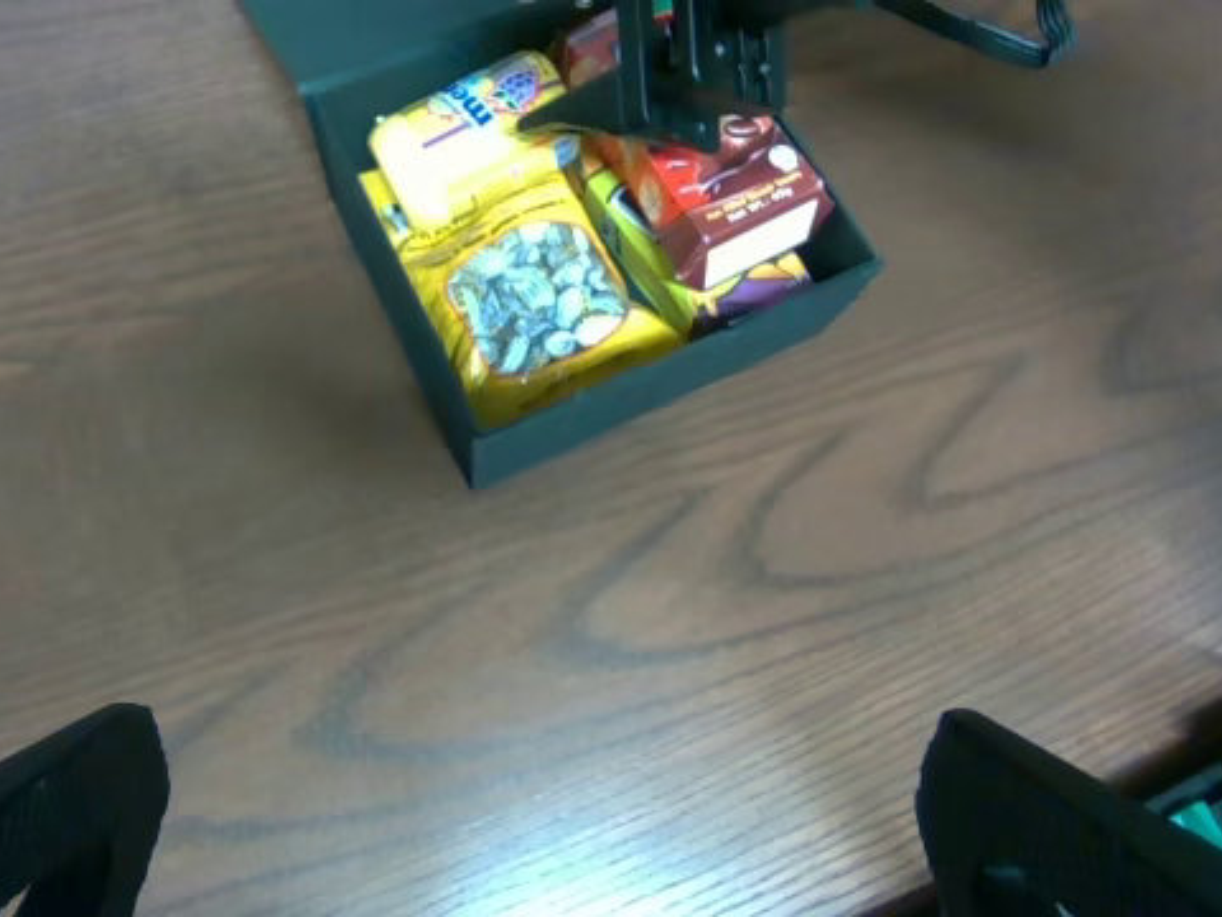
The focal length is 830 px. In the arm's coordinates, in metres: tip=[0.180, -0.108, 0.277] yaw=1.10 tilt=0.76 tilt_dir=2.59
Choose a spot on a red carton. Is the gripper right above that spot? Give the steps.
Red carton: at (737, 205)
Spot straight below the gripper: (479, 727)
Gap right in the picture ~ 0.098 m
Gap up in the picture ~ 0.210 m
Picture right, in the arm's axes = (cos(yaw), sin(yaw)) = (cos(1.10), sin(1.10)) = (0.454, 0.891)
Picture up, in the arm's axes = (-sin(yaw), cos(yaw)) = (-0.891, 0.454)
Move = gap right * picture right + gap up * picture up = 0.098 * (0.454, 0.891) + 0.210 * (-0.891, 0.454) = (-0.143, 0.183) m
New position = tip + move = (0.180, -0.108) + (-0.143, 0.183) = (0.037, 0.075) m
Distance to move = sqrt((-0.143)**2 + 0.183**2) = 0.232 m
Lined up (within 0.02 m)? 0.232 >= 0.02, so no
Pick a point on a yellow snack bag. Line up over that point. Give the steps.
Yellow snack bag: at (543, 329)
Spot straight below the gripper: (479, 727)
Gap right in the picture ~ 0.023 m
Gap up in the picture ~ 0.179 m
Picture right, in the arm's axes = (cos(yaw), sin(yaw)) = (cos(1.10), sin(1.10)) = (0.454, 0.891)
Picture up, in the arm's axes = (-sin(yaw), cos(yaw)) = (-0.891, 0.454)
Move = gap right * picture right + gap up * picture up = 0.023 * (0.454, 0.891) + 0.179 * (-0.891, 0.454) = (-0.149, 0.102) m
New position = tip + move = (0.180, -0.108) + (-0.149, 0.102) = (0.031, -0.006) m
Distance to move = sqrt((-0.149)**2 + 0.102**2) = 0.181 m
Already lined up (within 0.02 m)? 0.181 >= 0.02, so no
